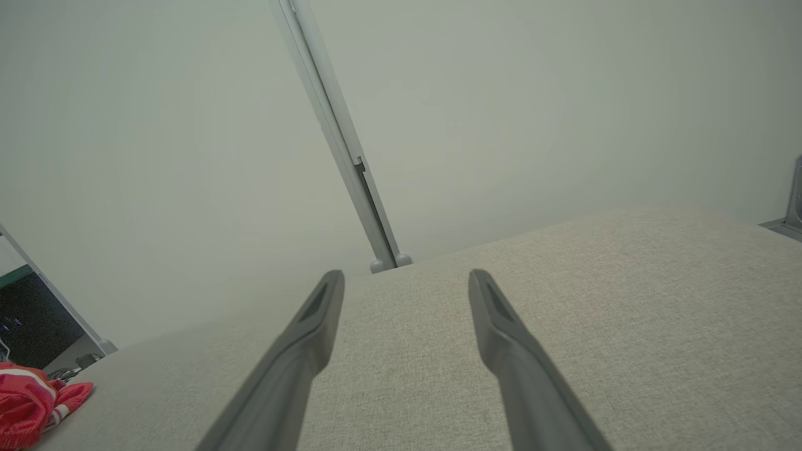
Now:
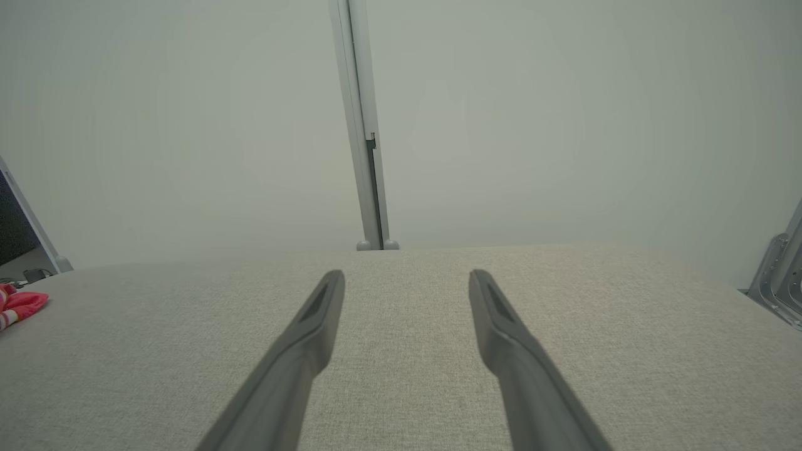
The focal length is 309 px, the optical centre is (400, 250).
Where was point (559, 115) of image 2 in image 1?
[537, 92]
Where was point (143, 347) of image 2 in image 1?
[180, 418]
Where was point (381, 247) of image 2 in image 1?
[394, 264]
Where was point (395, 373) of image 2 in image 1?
[416, 398]
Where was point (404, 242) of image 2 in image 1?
[414, 254]
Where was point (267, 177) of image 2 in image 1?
[272, 222]
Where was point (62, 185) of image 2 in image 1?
[91, 273]
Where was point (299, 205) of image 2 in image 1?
[307, 241]
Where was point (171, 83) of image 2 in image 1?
[165, 158]
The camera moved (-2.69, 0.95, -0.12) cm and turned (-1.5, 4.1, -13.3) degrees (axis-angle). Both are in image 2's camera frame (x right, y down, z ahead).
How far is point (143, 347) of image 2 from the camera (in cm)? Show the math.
In image 1: (180, 418)
Lens distortion: small
Without the rotation = (180, 418) rotated by (1.5, -4.1, 13.3) degrees = (114, 357)
Disparity in x = 114 - 143 = -29 px
Pixels from centre = 114 - 400 = -286 px
Depth = (focal length * move right - pixels from centre * move ahead) / disparity = (309 * (-2.69) - (-286) * (-0.12)) / (-29) = (-831.21 - 34.32) / (-29) = -865.53 / (-29) = 29.8 cm
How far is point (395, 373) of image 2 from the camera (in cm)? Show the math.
In image 1: (416, 398)
Lens distortion: small
Without the rotation = (416, 398) rotated by (1.5, -4.1, 13.3) degrees = (361, 386)
Disparity in x = 361 - 395 = -34 px
Pixels from centre = 361 - 400 = -39 px
Depth = (focal length * move right - pixels from centre * move ahead) / disparity = (309 * (-2.69) - (-39) * (-0.12)) / (-34) = (-831.21 - 4.68) / (-34) = -835.89 / (-34) = 24.6 cm
